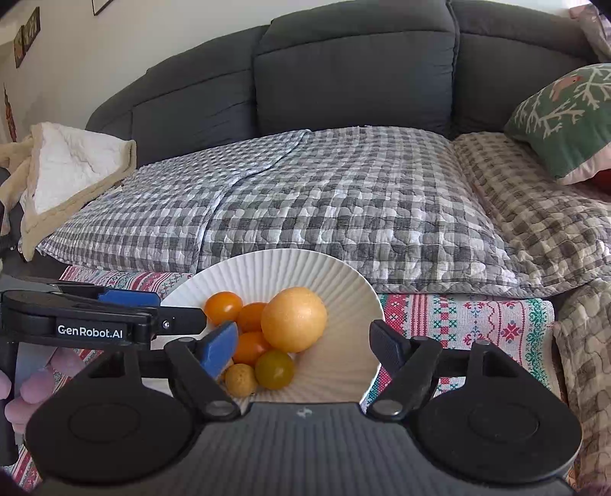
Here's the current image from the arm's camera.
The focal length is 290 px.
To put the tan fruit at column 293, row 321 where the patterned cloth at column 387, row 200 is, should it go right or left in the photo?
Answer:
right
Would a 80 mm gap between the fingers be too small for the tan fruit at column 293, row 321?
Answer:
no
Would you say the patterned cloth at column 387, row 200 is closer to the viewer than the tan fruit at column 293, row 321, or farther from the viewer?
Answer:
farther
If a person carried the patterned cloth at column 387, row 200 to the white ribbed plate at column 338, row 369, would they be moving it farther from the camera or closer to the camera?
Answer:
closer
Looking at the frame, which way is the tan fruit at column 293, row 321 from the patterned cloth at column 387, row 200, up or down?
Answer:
down
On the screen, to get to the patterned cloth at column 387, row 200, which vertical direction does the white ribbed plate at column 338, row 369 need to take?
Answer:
up
